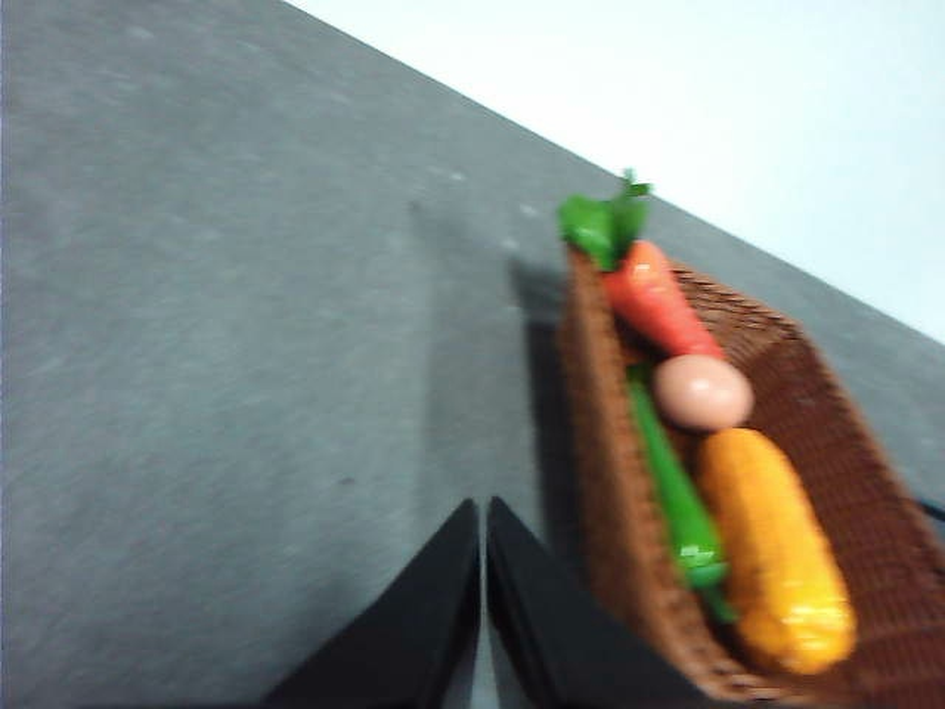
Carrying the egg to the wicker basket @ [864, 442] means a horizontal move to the right in the frame.
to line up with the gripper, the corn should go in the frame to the left.
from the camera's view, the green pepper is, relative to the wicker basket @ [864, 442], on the left.
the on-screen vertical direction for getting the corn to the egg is up
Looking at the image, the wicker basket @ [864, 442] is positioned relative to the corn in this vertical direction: up.
